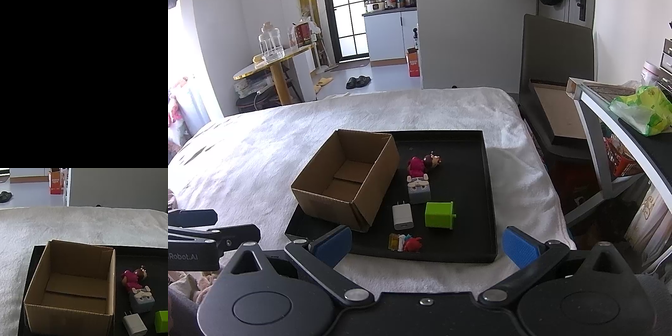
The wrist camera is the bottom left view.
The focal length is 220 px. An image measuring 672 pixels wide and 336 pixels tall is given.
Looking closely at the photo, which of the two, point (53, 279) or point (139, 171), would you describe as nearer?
point (53, 279)

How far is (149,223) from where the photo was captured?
82.5 centimetres

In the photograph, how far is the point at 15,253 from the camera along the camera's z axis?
614mm

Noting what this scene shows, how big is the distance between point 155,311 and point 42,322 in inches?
9.73

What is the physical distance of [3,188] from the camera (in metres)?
2.576

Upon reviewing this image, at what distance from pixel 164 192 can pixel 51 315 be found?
1.777 metres

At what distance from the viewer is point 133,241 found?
714 millimetres

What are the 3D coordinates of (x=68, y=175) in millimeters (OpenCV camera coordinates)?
(-133, -642, 1785)

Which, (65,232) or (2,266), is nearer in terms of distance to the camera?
(2,266)

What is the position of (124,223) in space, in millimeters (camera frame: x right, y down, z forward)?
(148, -109, 818)

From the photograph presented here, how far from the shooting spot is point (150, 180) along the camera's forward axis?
1752 mm

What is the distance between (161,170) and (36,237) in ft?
4.679

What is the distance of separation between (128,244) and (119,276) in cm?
18.6

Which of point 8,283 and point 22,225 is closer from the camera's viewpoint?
point 8,283

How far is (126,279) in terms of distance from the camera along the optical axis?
1.606ft

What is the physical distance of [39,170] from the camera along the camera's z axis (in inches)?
107.54

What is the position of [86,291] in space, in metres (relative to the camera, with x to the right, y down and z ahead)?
(0.006, 0.085, 0.476)

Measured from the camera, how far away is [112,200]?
72.37 inches

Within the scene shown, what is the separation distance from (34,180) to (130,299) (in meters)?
2.662

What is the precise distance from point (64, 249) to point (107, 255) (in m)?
0.094

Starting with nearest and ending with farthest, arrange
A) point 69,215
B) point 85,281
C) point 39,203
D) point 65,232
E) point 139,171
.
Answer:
point 85,281
point 65,232
point 69,215
point 139,171
point 39,203

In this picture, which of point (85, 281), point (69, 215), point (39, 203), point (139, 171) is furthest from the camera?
point (39, 203)

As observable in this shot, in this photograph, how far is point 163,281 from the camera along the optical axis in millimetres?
534
